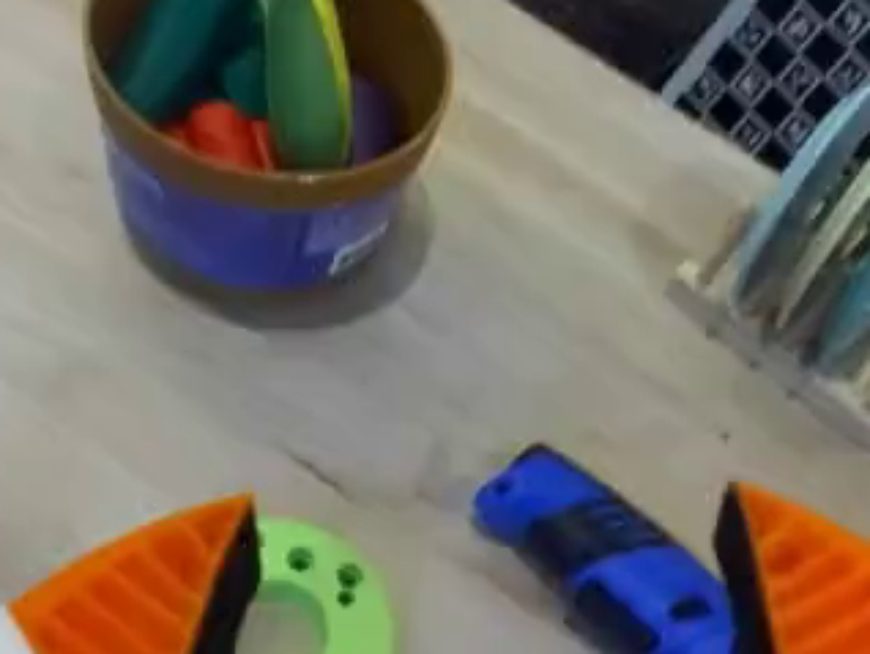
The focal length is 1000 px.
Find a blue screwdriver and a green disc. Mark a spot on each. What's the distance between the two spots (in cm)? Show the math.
Blue screwdriver: pixel (622, 592), depth ≈ 37.9 cm
Green disc: pixel (285, 638), depth ≈ 36.8 cm
Difference across the image ≈ 12.6 cm
Depth difference = 37.9 - 36.8 = 1.1 cm
Straight-line distance = √(difference across the image² + depth difference²) = √(12.6² + 1.1²) = 12.6 cm
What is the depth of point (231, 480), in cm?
39.5
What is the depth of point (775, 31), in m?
1.445
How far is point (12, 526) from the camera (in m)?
0.366
